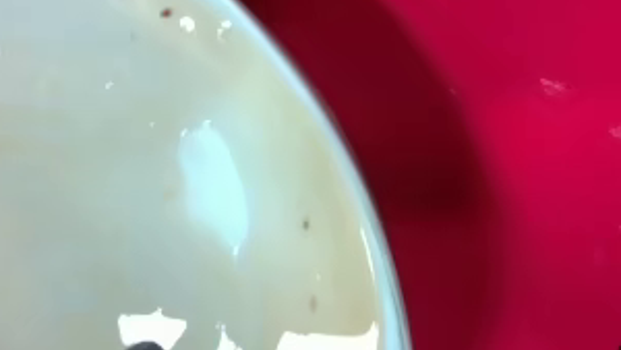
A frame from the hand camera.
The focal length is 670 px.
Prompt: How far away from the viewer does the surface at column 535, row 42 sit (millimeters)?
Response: 110 millimeters or so.

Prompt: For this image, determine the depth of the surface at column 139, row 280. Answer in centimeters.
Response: Around 15.5 centimeters.

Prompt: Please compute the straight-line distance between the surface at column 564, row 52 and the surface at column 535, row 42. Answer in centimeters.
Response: 0.5 centimeters

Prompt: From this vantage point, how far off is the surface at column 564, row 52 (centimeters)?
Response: It's about 10.8 centimeters away.

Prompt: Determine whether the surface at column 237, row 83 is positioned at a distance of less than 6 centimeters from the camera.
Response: No.

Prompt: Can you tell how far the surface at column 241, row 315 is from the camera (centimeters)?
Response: Looks like 14.7 centimeters.

